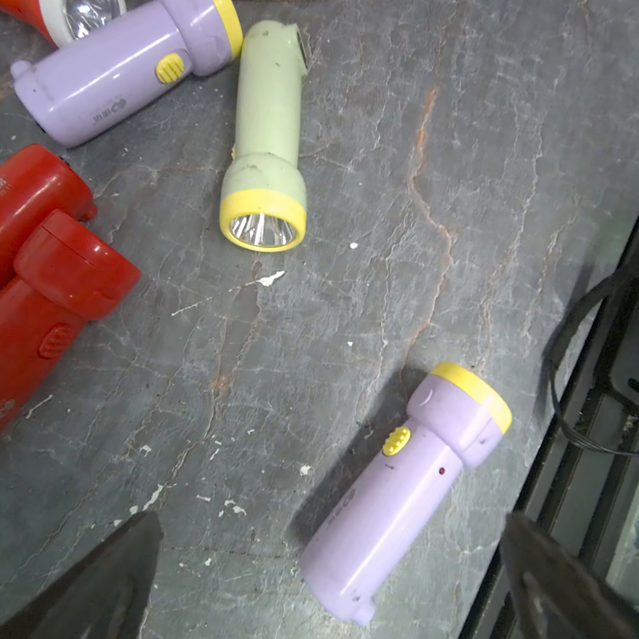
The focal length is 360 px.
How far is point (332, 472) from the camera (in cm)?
19.8
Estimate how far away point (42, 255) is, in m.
0.16
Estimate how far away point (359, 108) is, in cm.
24.2
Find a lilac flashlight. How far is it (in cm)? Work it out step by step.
Location: (457, 424)
Edges: (321, 603), (483, 380)
Size in the image = sqrt((483 - 321)^2 + (603 - 380)^2) = 276 px
Real size: about 11.9 cm
Depth = focal length * real size / size in the image = 360 * 11.9 / 276 = 15.5 cm
